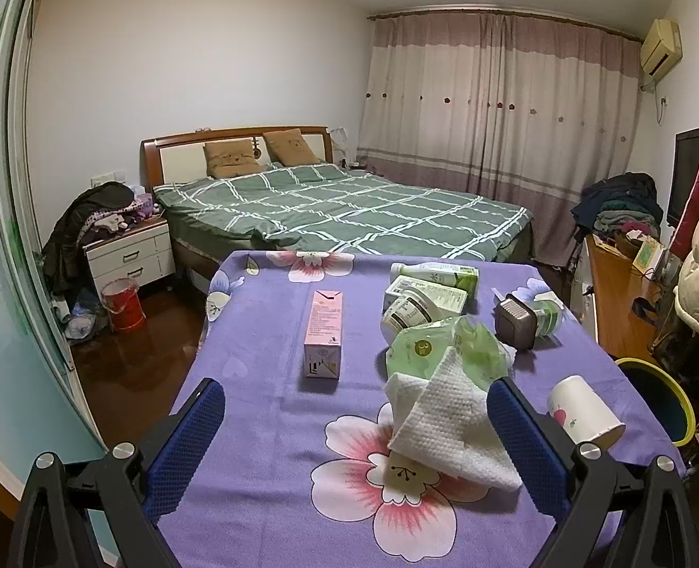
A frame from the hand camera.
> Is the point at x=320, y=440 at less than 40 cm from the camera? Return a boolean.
True
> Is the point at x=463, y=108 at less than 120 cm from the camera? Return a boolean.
False
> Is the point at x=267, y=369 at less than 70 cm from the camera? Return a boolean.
True
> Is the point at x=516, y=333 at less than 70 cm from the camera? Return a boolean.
True
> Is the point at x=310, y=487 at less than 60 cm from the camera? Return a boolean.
True
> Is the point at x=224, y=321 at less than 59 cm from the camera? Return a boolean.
True
